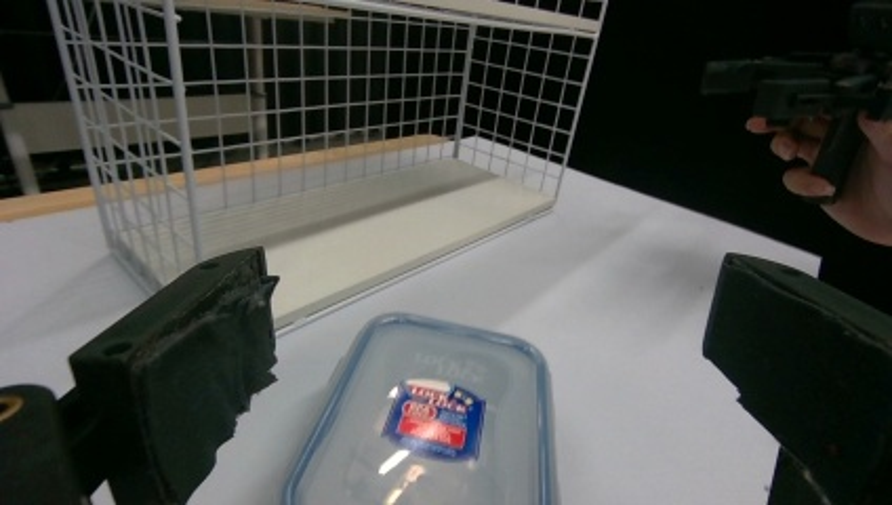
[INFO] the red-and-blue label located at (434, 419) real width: 3.7 cm.
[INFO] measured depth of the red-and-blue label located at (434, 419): 18.1 cm.
